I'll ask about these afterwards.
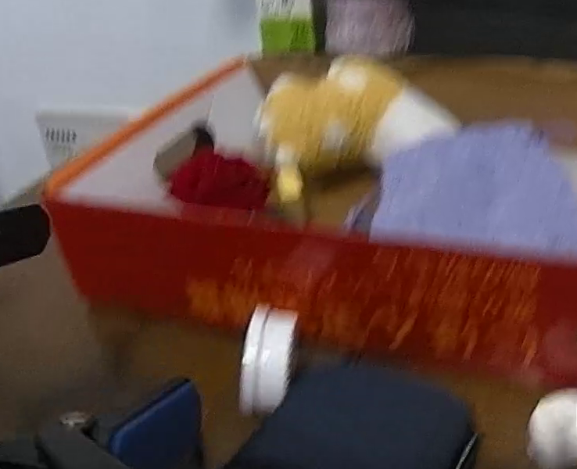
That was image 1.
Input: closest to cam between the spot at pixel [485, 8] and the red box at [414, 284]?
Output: the red box at [414, 284]
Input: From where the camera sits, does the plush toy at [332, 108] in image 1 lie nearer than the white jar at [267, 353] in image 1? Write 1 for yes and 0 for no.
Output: 0
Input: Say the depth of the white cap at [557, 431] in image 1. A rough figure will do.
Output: around 7 inches
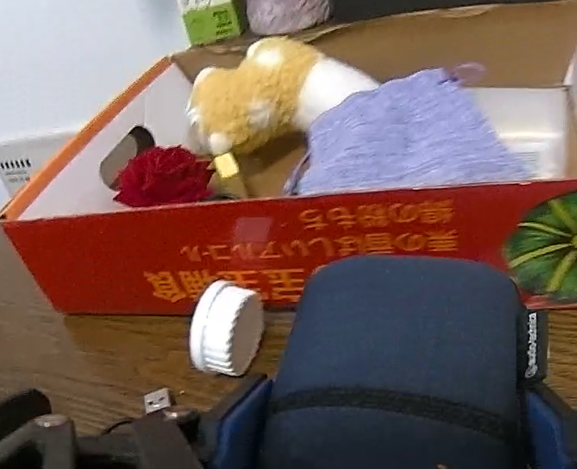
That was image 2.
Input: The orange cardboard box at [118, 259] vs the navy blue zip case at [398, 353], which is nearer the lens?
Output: the navy blue zip case
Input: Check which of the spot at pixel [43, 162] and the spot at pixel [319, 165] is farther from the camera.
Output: the spot at pixel [43, 162]
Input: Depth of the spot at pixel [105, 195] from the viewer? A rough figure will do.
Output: around 14 inches
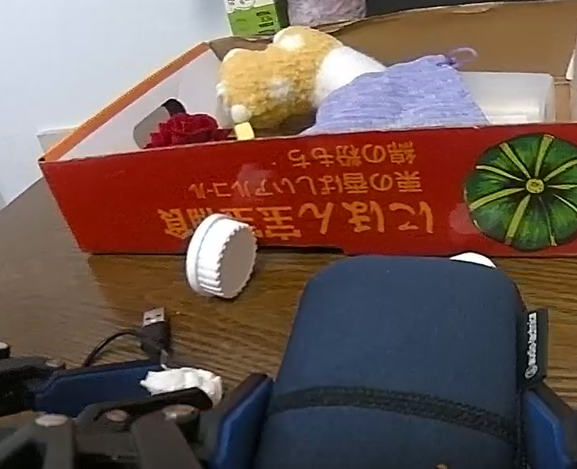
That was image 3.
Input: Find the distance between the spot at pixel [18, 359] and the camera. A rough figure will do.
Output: around 8 inches
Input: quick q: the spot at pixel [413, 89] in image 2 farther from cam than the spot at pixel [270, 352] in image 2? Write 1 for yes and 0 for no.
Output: 1
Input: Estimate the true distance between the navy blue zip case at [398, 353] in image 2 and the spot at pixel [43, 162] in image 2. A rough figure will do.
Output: around 50 inches
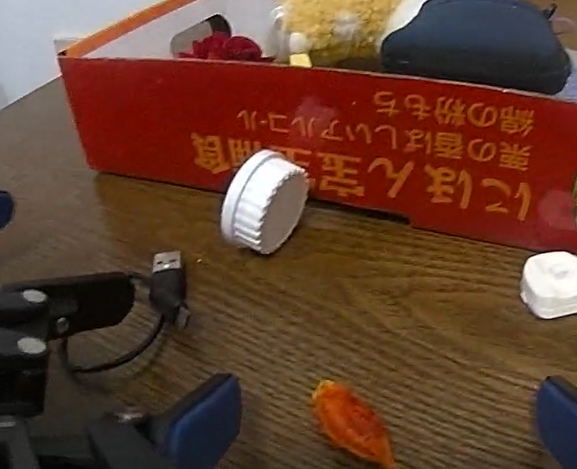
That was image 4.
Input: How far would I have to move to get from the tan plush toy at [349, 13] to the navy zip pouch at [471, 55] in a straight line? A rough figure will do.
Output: around 7 inches
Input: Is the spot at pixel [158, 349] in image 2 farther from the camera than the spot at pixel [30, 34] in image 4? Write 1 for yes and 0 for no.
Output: 0
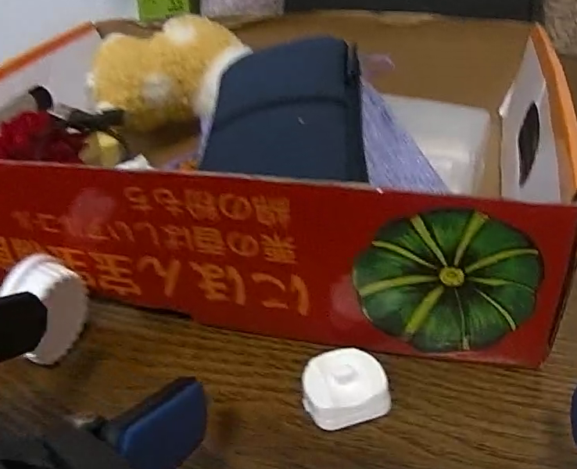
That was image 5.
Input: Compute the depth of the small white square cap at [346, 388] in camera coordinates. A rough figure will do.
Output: around 7 inches
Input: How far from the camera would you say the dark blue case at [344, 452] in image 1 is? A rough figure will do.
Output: around 7 inches
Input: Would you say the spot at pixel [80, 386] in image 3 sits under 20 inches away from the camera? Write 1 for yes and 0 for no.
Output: 1
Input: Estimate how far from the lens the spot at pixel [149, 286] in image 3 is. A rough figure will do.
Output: around 13 inches
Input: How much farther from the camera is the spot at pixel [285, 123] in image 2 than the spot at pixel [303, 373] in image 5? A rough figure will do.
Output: 8 inches
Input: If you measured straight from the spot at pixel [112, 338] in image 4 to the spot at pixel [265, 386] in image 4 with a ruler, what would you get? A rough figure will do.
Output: around 3 inches
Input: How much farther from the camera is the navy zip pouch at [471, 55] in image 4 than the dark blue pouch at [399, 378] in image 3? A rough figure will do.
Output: 3 inches
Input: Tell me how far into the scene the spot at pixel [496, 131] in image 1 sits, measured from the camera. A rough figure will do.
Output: around 12 inches
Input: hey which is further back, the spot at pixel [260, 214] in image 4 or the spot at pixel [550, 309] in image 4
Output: the spot at pixel [260, 214] in image 4
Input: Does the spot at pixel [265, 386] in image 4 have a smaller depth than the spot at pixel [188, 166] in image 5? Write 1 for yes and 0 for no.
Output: 1
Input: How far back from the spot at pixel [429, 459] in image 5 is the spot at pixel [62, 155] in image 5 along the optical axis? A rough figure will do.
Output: around 6 inches
